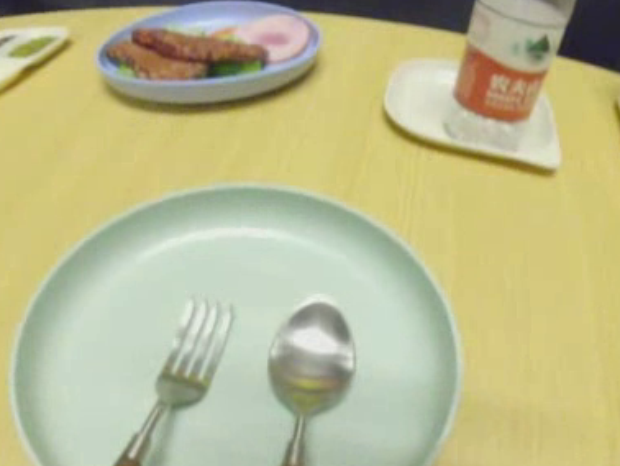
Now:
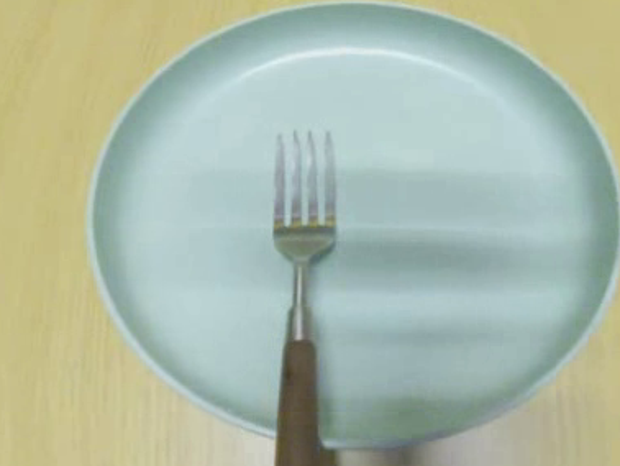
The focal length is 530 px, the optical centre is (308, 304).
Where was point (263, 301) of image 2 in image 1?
[126, 427]
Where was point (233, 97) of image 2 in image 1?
[172, 255]
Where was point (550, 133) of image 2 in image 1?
[424, 339]
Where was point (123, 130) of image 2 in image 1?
[74, 261]
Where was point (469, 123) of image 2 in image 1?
[356, 319]
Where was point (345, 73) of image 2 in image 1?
[270, 254]
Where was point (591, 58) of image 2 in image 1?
[512, 269]
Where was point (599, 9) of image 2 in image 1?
[548, 219]
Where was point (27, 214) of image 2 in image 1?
out of view
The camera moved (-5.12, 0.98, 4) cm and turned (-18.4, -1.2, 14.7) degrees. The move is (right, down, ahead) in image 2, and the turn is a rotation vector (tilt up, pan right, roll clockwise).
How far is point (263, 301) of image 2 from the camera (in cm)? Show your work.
Match in image 1: (126, 427)
Lens distortion: too large to triangulate
Depth ≈ 19.7 cm
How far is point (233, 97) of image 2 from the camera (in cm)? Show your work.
Match in image 1: (172, 255)
Lens distortion: too large to triangulate
Depth ≈ 22.3 cm
